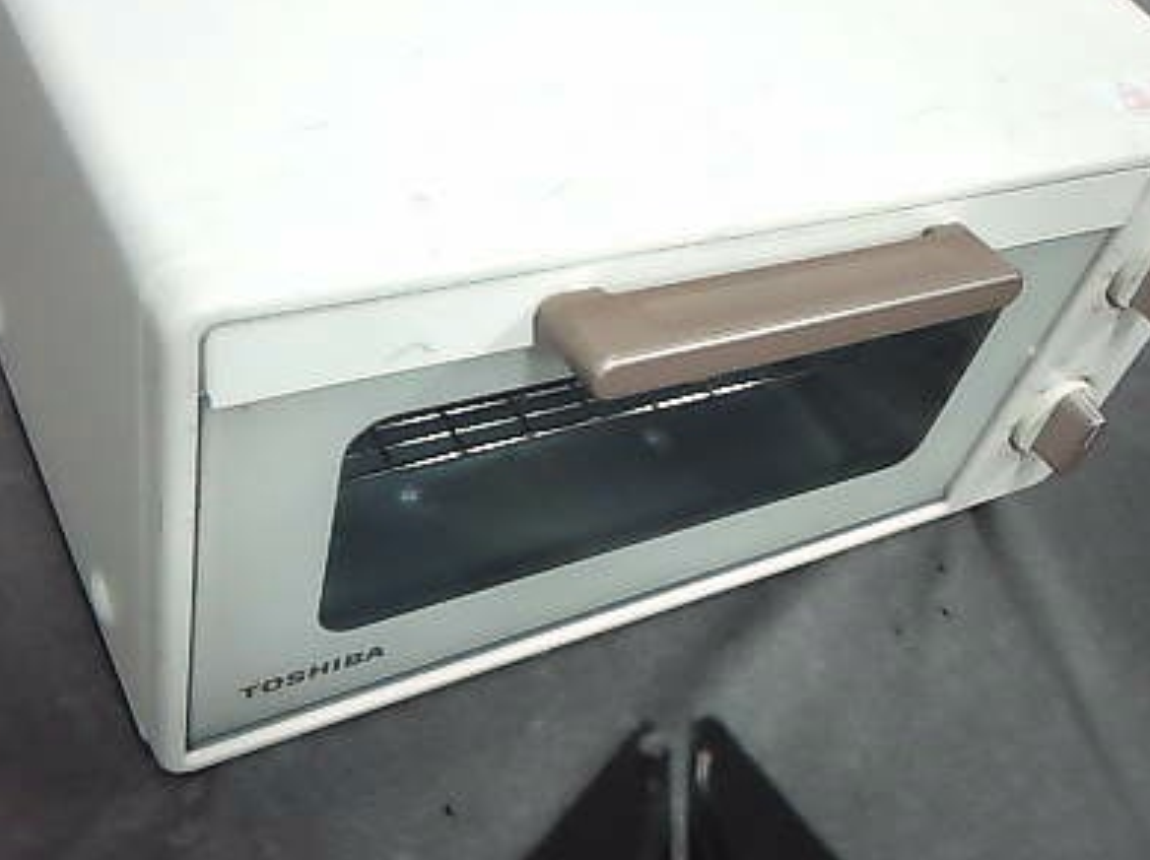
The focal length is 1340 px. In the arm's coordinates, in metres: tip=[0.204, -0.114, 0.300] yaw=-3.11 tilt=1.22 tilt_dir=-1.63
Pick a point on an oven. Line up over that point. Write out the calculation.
Oven: at (604, 231)
Going straight down, the gripper lands: below the image
Offset right in the image ≈ -0.004 m
Offset up in the image ≈ 0.185 m
Image right, in the arm's axes = (cos(yaw), sin(yaw)) = (cos(-3.11), sin(-3.11)) = (-1.000, -0.032)
Image up, in the arm's axes = (-sin(yaw), cos(yaw)) = (0.032, -1.000)
Move = offset right × image right + offset up × image up = -0.004 × (-1.000, -0.032) + 0.185 × (0.032, -1.000) = (0.010, -0.185) m
New position = tip + move = (0.204, -0.114) + (0.010, -0.185) = (0.214, -0.299) m
Distance to move = √(0.010² + (-0.185)²) = 0.185 m
Already lined up (within 0.02 m)? 0.185 ≥ 0.02, so no
